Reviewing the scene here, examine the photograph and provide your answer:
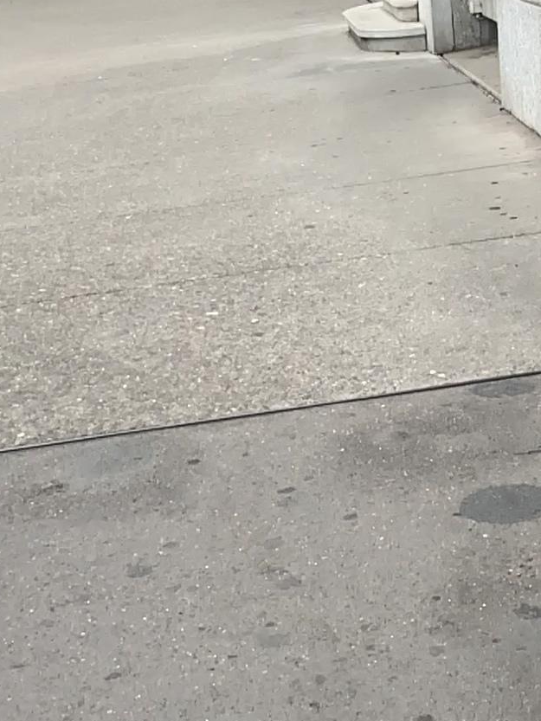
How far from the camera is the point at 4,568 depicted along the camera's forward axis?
2.63 meters

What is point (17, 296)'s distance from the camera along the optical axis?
458 cm

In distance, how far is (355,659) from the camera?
2.10 m

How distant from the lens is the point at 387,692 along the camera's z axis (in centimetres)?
200

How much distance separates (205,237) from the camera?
16.3 ft

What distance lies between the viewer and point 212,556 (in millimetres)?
2555

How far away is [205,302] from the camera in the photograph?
13.8 feet

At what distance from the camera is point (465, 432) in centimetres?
299
